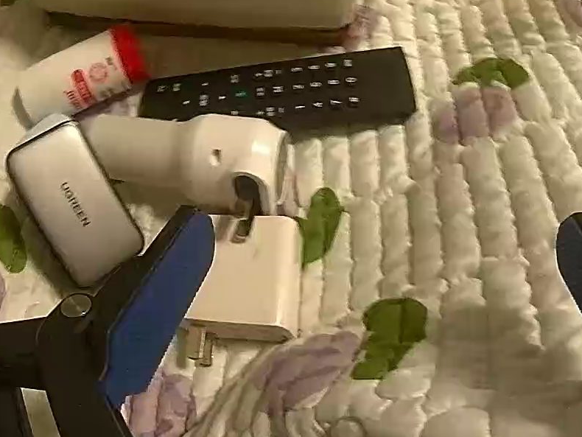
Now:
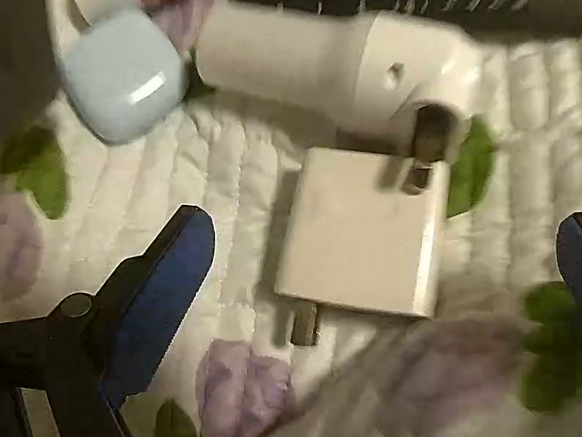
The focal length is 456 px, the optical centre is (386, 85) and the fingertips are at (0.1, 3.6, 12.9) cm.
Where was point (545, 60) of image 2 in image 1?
[379, 142]
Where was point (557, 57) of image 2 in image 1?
[388, 138]
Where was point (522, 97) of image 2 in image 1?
[361, 171]
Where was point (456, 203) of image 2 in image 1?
[312, 251]
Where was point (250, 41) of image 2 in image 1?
[128, 140]
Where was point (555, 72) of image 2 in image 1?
[386, 150]
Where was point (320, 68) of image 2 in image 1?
[171, 157]
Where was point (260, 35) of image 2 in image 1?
[133, 135]
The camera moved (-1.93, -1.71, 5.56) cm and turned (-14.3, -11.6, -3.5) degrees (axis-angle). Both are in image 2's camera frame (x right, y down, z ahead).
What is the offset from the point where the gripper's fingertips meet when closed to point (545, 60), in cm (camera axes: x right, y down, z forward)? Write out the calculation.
Match in image 1: (379, 142)
Lens distortion: too large to triangulate
Depth by eye ≈ 17.3 cm
Right of the camera ≈ 6.3 cm
Down from the camera ≈ -1.0 cm
Offset = (right, down, depth) - fingertips = (6.3, -1.0, 17.3) - (0.1, 3.6, 12.9) = (6.2, -4.6, 4.4) cm
Between the fingers? no
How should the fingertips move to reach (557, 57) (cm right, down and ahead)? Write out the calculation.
Match in image 1: (388, 138)
Lens distortion: too large to triangulate
Depth by eye ≈ 17.2 cm
Right of the camera ≈ 6.8 cm
Down from the camera ≈ -1.1 cm
Offset = (right, down, depth) - fingertips = (6.8, -1.1, 17.2) - (0.1, 3.6, 12.9) = (6.7, -4.7, 4.3) cm
Between the fingers? no
